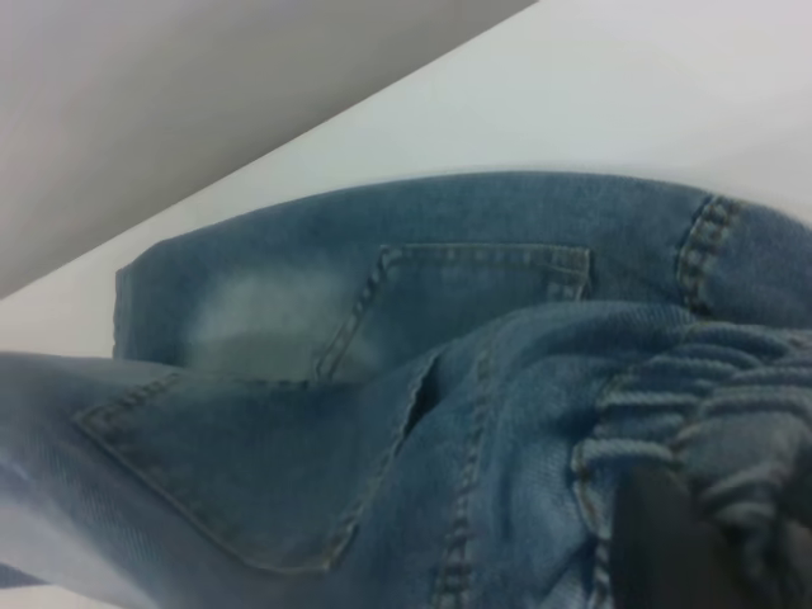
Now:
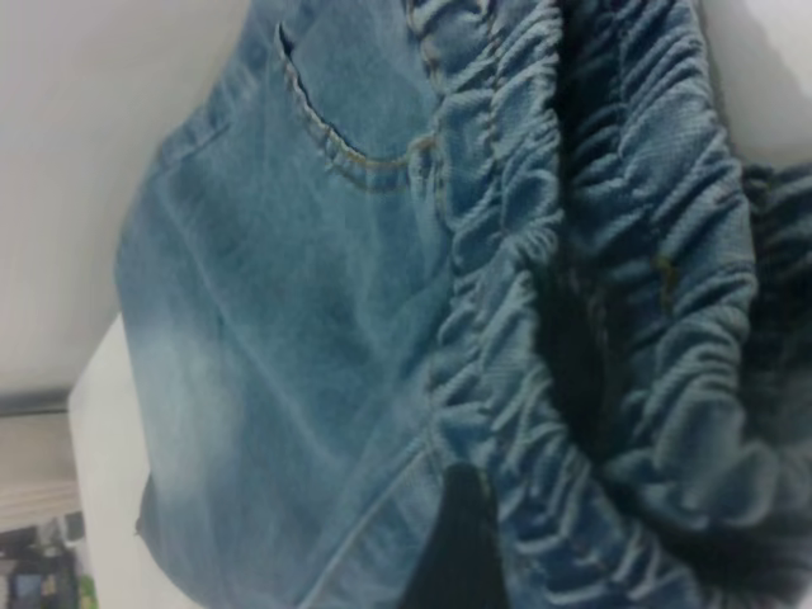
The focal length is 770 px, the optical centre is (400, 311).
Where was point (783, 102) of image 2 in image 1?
out of view
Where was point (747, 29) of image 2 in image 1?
out of view
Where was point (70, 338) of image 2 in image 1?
out of view
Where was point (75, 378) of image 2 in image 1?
out of view
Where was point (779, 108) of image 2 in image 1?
out of view
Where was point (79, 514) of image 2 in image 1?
out of view
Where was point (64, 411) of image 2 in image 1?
out of view
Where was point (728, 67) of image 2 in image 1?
out of view
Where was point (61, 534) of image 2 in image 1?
out of view
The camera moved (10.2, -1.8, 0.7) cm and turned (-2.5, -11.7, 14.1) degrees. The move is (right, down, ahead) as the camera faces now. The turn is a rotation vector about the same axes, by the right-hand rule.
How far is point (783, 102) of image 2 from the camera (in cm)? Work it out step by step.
Match in image 1: out of view, so can't triangulate
Estimated depth: about 16.4 cm
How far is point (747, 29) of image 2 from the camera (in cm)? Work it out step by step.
Match in image 1: out of view, so can't triangulate
Estimated depth: about 17.0 cm
